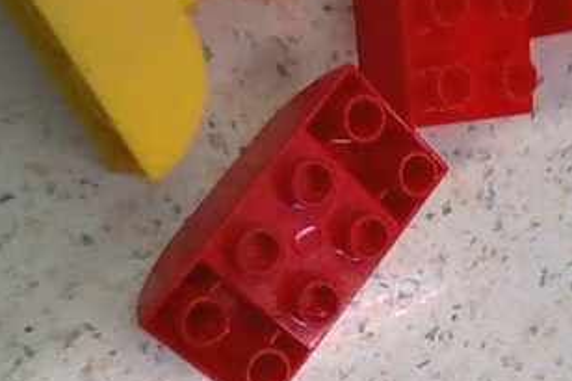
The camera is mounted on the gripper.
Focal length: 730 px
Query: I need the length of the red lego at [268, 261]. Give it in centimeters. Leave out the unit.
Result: 6.0
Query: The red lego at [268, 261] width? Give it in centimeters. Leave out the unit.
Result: 3.5
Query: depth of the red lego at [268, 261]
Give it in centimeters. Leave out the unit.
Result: 13.5
